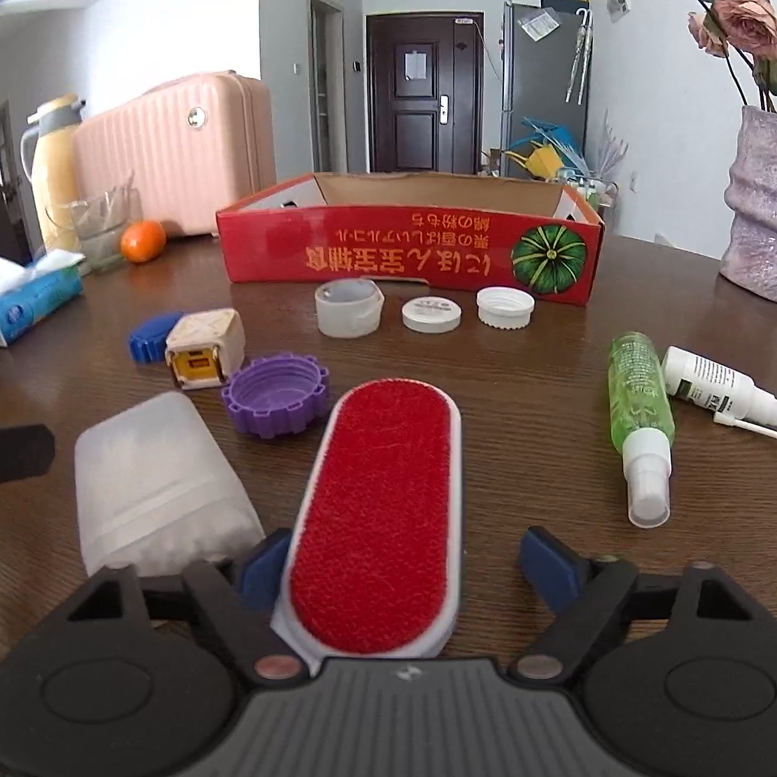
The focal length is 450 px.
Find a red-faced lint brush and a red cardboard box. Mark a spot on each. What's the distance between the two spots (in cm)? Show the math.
Red-faced lint brush: pixel (376, 508), depth ≈ 13.4 cm
Red cardboard box: pixel (410, 250), depth ≈ 33.2 cm
Offset in the image plane ≈ 16.7 cm
Depth offset = 33.2 - 13.4 = 19.8 cm
Total distance = √(offset in the image plane² + depth offset²) = √(16.7² + 19.8²) = 25.9 cm
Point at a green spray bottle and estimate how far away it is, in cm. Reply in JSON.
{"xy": [639, 412], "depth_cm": 18.6}
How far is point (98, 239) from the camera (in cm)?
45.5
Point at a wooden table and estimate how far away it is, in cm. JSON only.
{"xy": [529, 407], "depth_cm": 23.1}
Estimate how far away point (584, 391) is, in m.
0.242
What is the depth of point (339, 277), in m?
0.360
